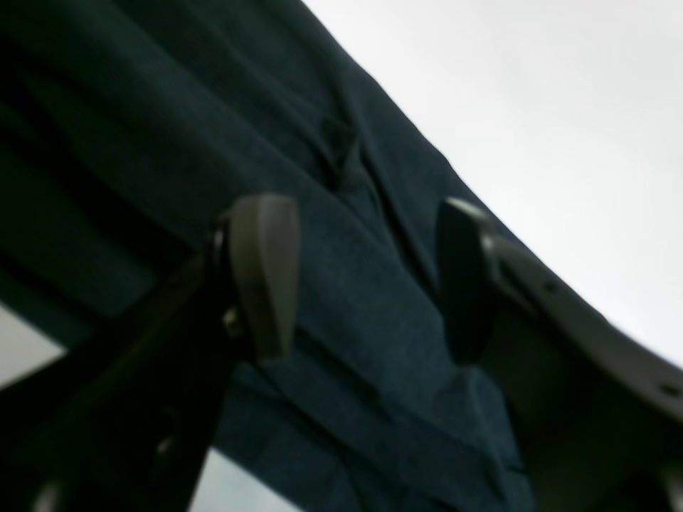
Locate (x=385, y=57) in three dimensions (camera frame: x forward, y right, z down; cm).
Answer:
(20.0, 2.3, -10.2)

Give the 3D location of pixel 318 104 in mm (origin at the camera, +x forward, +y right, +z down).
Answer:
(186, -11, -72)

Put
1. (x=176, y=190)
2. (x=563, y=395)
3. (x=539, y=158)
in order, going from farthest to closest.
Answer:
(x=539, y=158), (x=176, y=190), (x=563, y=395)

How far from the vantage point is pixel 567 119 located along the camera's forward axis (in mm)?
226

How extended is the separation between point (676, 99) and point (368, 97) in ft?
0.729

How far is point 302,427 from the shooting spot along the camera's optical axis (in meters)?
0.184

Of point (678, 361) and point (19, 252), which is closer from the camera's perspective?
point (19, 252)

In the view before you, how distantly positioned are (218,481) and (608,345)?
0.177 metres

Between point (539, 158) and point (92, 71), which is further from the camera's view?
point (539, 158)

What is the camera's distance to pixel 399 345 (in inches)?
7.34

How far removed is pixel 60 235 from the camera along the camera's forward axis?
162 millimetres

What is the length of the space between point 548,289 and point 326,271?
115 mm

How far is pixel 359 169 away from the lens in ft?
0.606

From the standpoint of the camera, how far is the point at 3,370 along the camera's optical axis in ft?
0.536

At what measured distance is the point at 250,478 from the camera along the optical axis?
7.16 inches

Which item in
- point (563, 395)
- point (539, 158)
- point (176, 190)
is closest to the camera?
point (563, 395)

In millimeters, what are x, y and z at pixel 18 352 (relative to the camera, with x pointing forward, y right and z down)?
(165, -131, 39)

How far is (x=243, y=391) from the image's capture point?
0.177 meters

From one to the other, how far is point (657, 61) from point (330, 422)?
1.001ft

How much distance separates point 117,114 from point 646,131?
11.79 inches

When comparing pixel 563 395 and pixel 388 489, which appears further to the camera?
pixel 388 489

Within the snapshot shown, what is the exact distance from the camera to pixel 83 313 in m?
0.164

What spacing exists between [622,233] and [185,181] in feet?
0.818
